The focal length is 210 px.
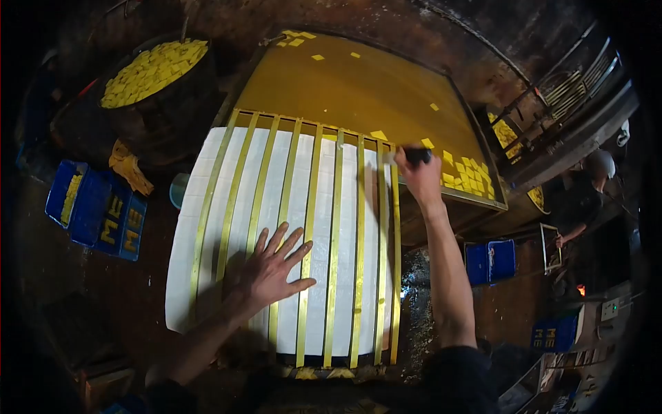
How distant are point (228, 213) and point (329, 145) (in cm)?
29.1

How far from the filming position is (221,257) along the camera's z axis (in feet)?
1.218

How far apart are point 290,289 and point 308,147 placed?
0.327 metres

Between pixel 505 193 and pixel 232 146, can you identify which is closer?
pixel 232 146

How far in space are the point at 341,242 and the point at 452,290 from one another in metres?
0.250

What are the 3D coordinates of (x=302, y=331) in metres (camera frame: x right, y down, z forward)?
(-0.054, 0.240, 0.366)

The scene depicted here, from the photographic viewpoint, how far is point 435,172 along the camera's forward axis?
0.332m

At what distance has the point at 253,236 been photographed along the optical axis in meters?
0.403

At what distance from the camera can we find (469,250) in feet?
4.849

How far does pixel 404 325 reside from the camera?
1.332 meters

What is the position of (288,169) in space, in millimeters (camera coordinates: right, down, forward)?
(-94, -89, 471)

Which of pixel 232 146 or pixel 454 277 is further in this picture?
pixel 232 146

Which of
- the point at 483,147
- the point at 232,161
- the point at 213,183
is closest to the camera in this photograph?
the point at 213,183

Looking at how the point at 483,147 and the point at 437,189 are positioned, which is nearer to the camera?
the point at 437,189

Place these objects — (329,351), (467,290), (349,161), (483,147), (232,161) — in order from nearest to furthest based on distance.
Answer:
(467,290)
(329,351)
(232,161)
(349,161)
(483,147)

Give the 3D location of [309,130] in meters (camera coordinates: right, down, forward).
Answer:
(-0.052, -0.199, 0.514)

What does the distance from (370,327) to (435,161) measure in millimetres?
360

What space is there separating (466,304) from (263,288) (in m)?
0.352

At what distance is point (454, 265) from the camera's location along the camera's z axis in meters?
0.299

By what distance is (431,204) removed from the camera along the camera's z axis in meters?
0.327

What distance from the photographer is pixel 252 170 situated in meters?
0.459

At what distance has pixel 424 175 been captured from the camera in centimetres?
33.0

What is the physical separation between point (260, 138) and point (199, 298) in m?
0.387
